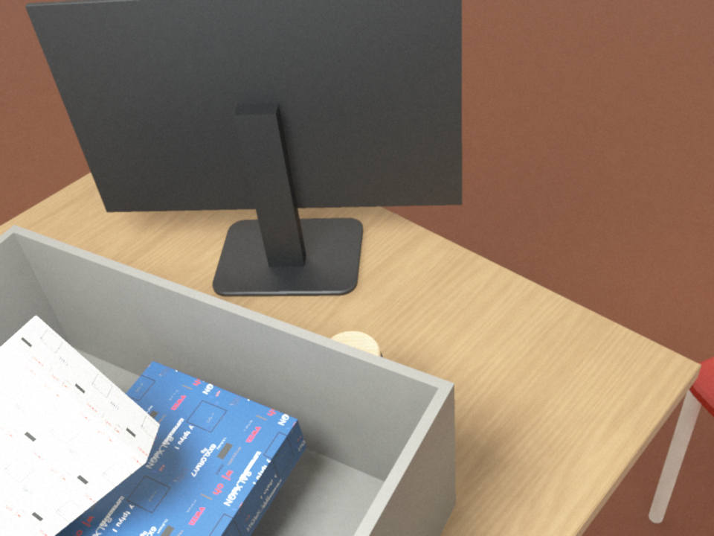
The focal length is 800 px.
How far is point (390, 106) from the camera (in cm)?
103.1
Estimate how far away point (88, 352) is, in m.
1.12
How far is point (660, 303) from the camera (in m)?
2.08
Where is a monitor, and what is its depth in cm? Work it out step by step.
Position in the image: (265, 119)
Endpoints: (81, 148), (461, 148)
Apparent size = 461 - 81 = 380 px
Physical size ~ 52.8 cm
Distance from the camera = focal length * physical size / apparent size = 800 * 52.8 / 380 = 111.2 cm
